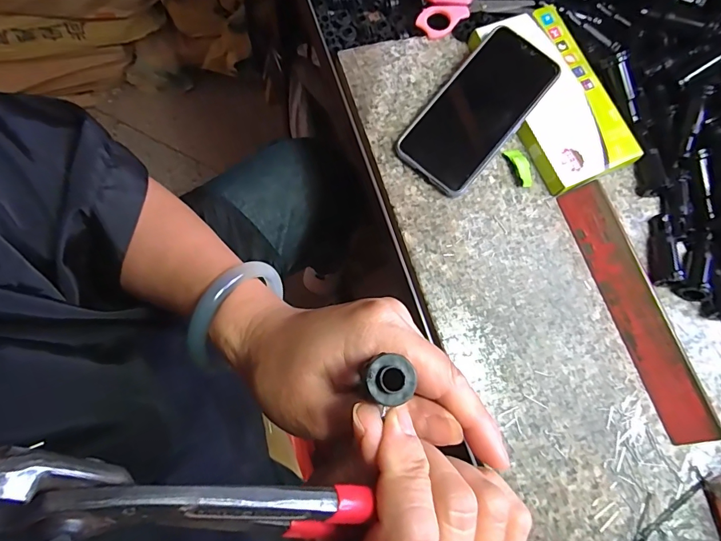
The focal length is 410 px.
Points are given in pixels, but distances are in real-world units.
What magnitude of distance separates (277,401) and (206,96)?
4.185 ft

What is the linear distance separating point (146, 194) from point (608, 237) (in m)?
0.37

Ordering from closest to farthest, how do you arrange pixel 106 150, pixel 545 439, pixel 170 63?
pixel 106 150 → pixel 545 439 → pixel 170 63

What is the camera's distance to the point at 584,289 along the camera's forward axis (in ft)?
1.21

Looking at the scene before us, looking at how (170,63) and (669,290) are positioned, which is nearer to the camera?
(669,290)

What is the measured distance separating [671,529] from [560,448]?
0.11 m

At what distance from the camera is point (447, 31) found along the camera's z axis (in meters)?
0.41

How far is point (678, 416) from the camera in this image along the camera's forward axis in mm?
342

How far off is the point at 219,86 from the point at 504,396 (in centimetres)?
120.9

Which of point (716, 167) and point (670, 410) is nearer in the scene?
point (670, 410)

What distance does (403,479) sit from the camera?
0.14m

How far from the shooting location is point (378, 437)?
14.6 centimetres

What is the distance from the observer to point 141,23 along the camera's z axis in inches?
42.00

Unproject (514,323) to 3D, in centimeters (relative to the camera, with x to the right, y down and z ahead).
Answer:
(13.3, 4.6, 35.3)

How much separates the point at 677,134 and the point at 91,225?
1.633ft

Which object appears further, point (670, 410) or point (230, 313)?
point (670, 410)

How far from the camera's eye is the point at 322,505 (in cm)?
12.5

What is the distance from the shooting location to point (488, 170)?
38.4 centimetres

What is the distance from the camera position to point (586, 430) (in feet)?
1.11

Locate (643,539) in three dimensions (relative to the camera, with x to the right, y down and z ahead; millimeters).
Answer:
(222, 211, 322)

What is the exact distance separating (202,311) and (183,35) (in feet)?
3.87

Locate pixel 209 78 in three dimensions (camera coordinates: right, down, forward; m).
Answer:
(-0.439, -0.558, 1.196)

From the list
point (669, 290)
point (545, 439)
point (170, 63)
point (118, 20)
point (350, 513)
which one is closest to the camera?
point (350, 513)
